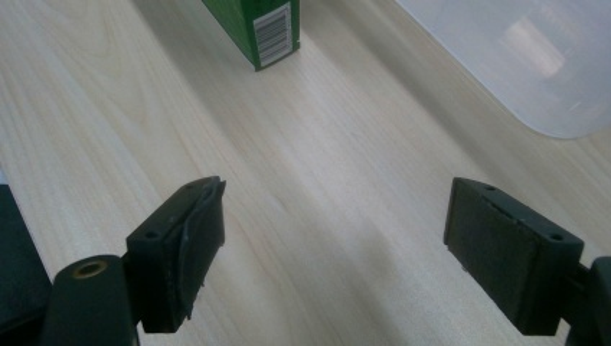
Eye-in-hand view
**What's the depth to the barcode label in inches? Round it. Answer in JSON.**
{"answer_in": 5}

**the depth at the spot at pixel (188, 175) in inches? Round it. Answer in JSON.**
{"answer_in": 6}

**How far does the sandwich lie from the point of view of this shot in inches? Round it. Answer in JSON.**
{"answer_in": null}

